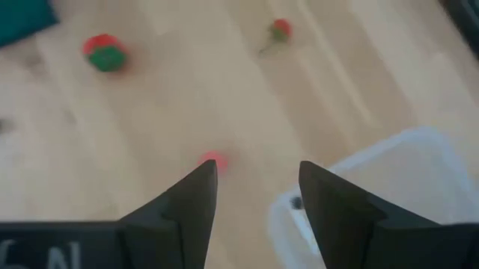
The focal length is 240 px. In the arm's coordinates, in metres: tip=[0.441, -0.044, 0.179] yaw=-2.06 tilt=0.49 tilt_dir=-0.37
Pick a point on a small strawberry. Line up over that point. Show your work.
Small strawberry: pixel (280, 28)
Where the gripper would land: (258, 169)
Offset right in the image ≈ 0.030 m
Offset up in the image ≈ 0.179 m
Image right, in the arm's axes = (cos(yaw), sin(yaw)) = (cos(-2.06), sin(-2.06)) = (-0.470, -0.883)
Image up, in the arm's axes = (-sin(yaw), cos(yaw)) = (0.883, -0.470)
Move = offset right × image right + offset up × image up = 0.030 × (-0.470, -0.883) + 0.179 × (0.883, -0.470) = (0.144, -0.111) m
New position = tip + move = (0.441, -0.044) + (0.144, -0.111) = (0.585, -0.155) m
Length of the move = √(0.144² + (-0.111)²) = 0.182 m
Lined up to begin with (within 0.02 m)? 0.182 ≥ 0.02, so no
